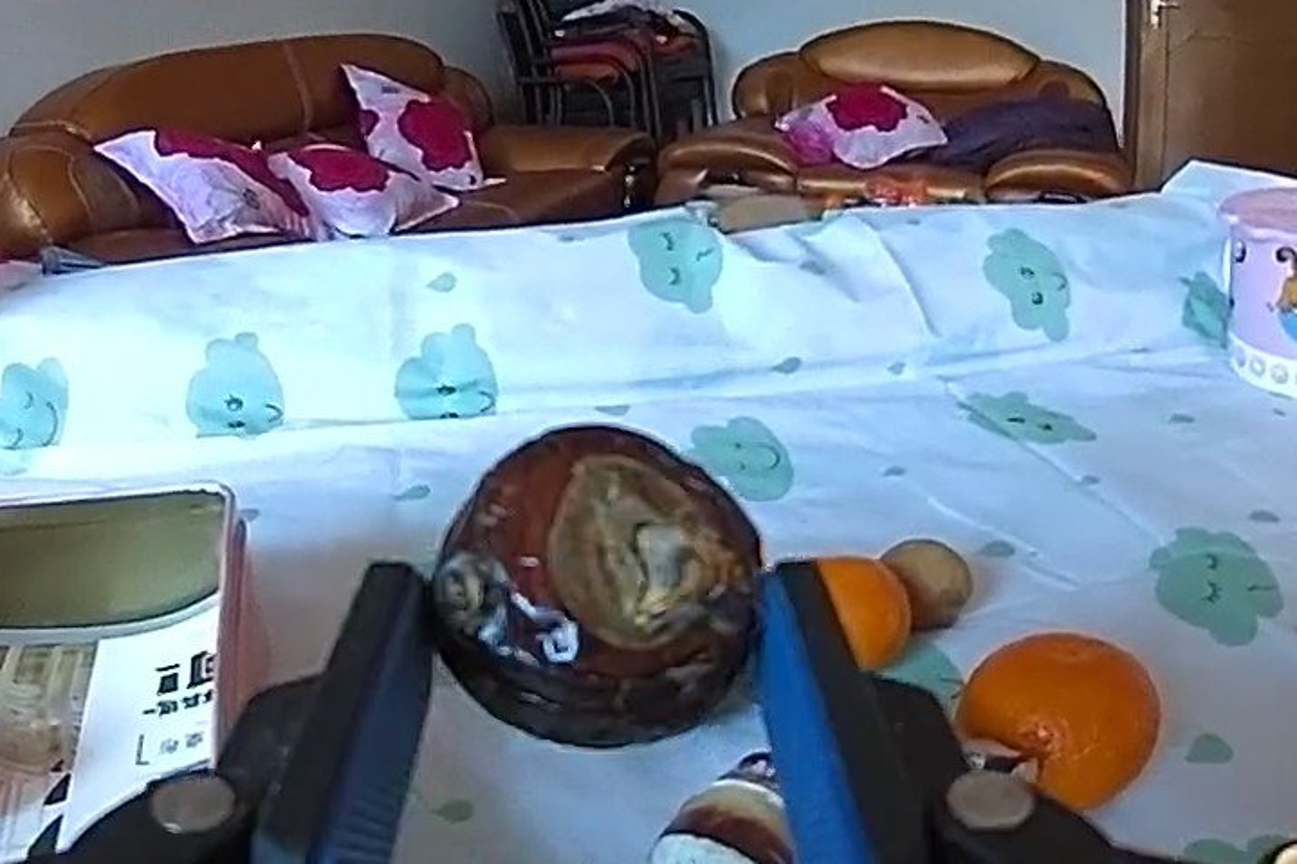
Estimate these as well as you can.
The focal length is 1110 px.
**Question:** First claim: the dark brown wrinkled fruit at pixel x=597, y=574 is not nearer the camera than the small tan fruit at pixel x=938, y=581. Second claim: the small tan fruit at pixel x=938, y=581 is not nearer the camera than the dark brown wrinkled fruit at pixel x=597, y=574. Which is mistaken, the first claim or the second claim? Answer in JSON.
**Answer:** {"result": "the first claim"}

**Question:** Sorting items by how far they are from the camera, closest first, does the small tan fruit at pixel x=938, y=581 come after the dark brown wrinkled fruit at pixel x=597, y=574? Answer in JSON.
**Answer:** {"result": "yes"}

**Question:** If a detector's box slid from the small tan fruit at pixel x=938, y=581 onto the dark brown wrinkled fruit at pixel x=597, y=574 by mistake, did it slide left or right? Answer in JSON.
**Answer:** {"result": "left"}

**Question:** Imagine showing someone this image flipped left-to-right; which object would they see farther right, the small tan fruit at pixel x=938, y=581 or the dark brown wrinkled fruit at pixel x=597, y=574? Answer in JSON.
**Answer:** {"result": "the dark brown wrinkled fruit"}

